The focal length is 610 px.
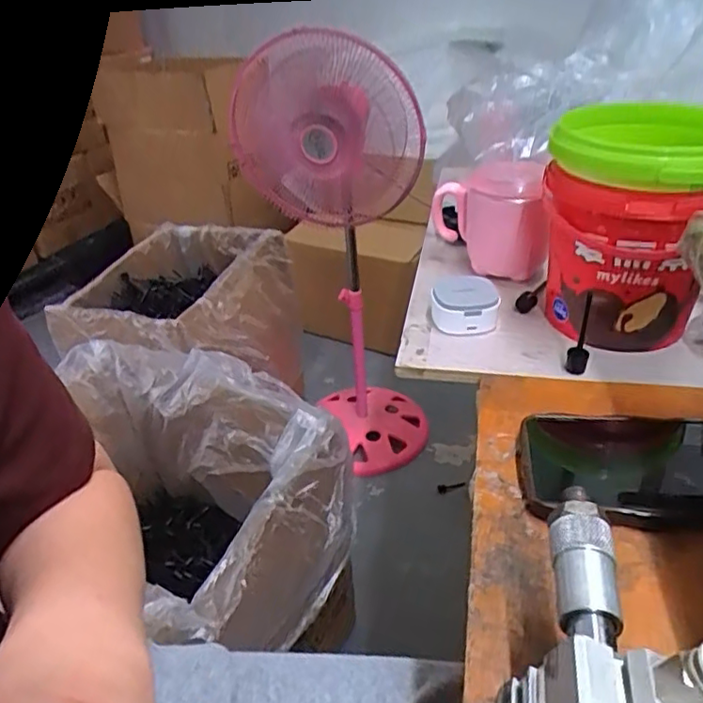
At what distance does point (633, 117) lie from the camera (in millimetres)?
446

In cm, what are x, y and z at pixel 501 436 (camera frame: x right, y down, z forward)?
(9.6, 5.4, 38.8)

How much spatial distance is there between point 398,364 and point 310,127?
27.28 inches

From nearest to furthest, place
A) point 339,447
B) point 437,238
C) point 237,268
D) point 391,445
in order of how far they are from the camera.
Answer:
point 437,238 < point 339,447 < point 237,268 < point 391,445

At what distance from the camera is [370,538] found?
1239mm

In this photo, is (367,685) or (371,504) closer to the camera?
(367,685)

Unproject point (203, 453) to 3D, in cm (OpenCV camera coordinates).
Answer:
(-21.2, 14.6, 87.0)

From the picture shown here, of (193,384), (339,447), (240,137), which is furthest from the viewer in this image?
(240,137)

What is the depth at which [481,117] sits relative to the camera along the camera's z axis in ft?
2.066

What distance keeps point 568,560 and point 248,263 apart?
3.634 ft

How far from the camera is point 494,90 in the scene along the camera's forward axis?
66.8cm

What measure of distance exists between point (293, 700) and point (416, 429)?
1.031 meters

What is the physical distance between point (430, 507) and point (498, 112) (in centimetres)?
86.6

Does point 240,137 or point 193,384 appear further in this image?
point 240,137

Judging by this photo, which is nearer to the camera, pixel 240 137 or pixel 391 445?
pixel 240 137

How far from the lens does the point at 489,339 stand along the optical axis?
1.618 ft

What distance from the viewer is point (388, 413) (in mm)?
1453

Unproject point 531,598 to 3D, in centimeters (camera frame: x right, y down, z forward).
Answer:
(8.7, 11.9, 29.4)

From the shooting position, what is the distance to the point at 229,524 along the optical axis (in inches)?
42.21

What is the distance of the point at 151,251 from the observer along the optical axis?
1428 mm

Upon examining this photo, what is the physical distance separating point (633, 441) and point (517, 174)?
24.3 cm

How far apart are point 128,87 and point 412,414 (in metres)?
1.141

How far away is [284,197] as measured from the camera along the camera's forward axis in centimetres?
113.1
